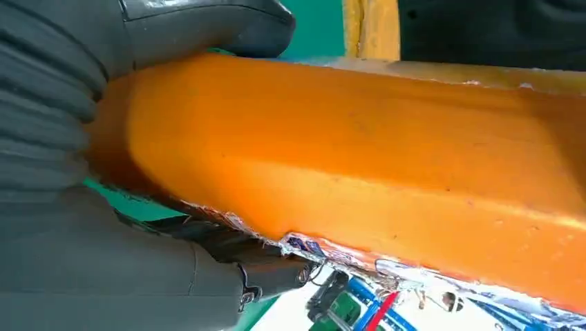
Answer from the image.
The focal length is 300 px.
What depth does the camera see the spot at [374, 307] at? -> around 2.25 metres
